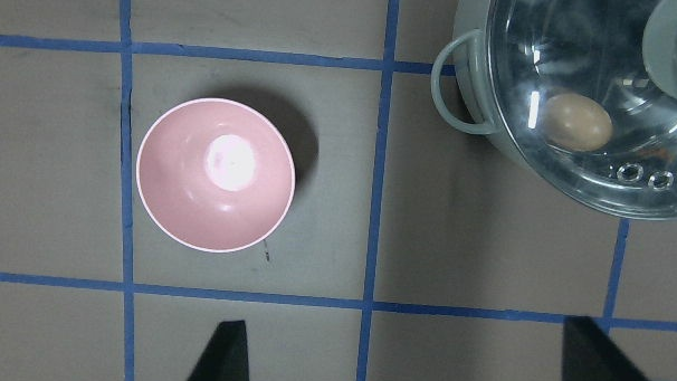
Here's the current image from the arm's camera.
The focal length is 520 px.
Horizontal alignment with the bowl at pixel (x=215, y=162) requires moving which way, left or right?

Left

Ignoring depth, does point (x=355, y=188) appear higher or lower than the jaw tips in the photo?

Higher

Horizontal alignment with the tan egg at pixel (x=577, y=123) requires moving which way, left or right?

Right

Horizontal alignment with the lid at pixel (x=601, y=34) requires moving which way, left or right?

Right

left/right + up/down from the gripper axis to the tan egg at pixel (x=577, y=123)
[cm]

15.7 cm right, 4.8 cm up

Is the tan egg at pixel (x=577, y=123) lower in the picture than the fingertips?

No

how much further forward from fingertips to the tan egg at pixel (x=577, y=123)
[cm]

Roughly 25.0 cm

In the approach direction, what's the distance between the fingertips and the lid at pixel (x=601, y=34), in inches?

Roughly 10.4 in

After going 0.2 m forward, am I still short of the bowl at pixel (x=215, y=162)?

Yes

